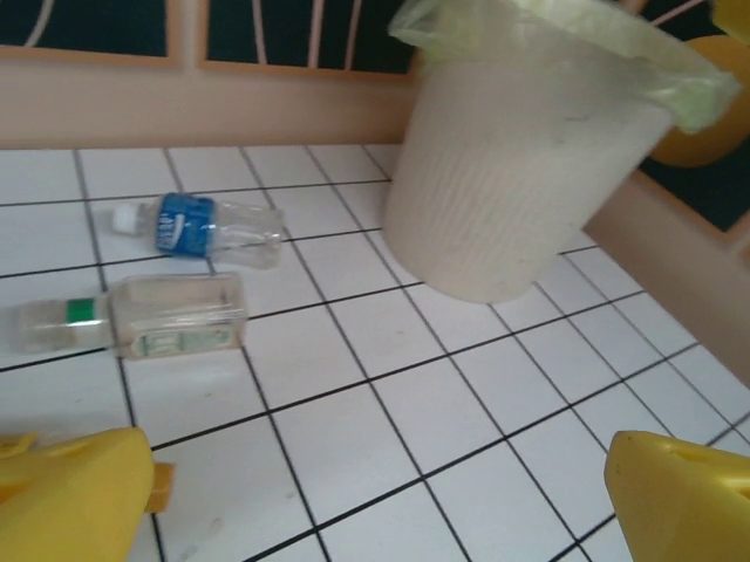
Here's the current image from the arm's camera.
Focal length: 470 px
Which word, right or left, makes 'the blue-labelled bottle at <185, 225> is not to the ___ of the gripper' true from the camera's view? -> right
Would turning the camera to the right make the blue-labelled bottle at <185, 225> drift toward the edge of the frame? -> yes
